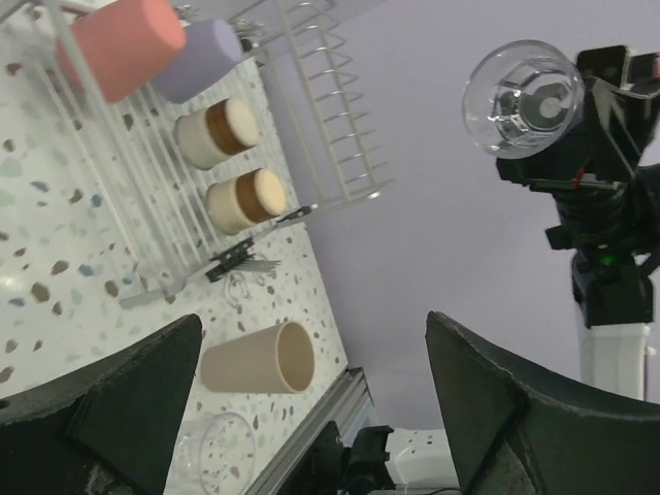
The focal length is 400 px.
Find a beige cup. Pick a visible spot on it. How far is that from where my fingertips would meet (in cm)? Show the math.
Where the fingertips would meet: pixel (314, 317), depth: about 14.8 cm
Beige cup: pixel (257, 358), depth: about 46.7 cm
Forward = object depth - fingertip depth = 46.7 - 14.8 = 31.9 cm
Right of the fingertips: about -8.4 cm
Down from the fingertips: about 10.1 cm
Straight-line distance = sqrt(forward^2 + right^2 + down^2) = sqrt(31.9^2 + (-8.4)^2 + 10.1^2) = 34.5 cm
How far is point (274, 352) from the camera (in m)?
0.45
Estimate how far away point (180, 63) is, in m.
0.48
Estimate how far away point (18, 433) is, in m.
0.06
